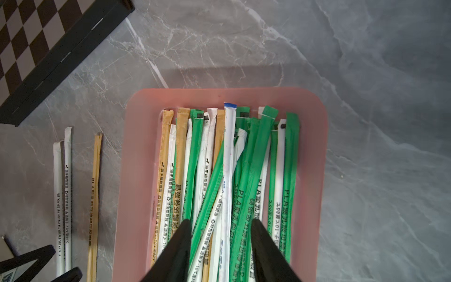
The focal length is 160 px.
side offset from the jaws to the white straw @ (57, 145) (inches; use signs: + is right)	-10.6
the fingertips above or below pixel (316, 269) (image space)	above
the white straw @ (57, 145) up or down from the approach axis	down
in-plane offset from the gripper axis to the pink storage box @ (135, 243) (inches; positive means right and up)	(-4.1, -4.0)
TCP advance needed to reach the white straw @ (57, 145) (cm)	16.0
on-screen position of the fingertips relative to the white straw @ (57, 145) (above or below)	below
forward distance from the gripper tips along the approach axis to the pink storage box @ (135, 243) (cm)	5.3
